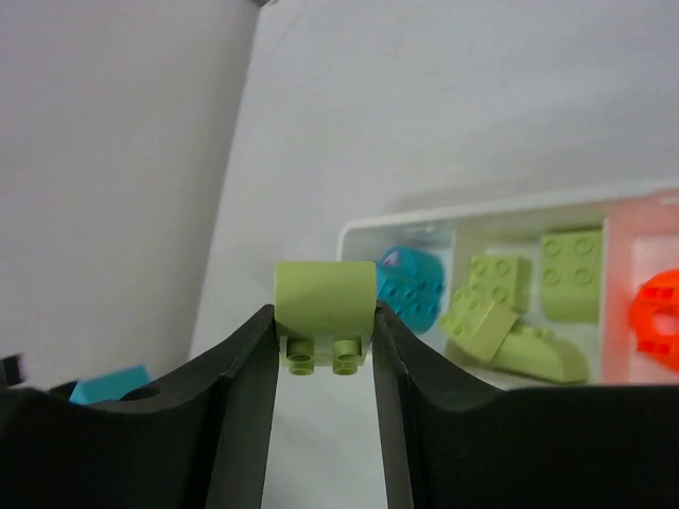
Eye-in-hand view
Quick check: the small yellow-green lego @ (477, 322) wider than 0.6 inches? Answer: Yes.
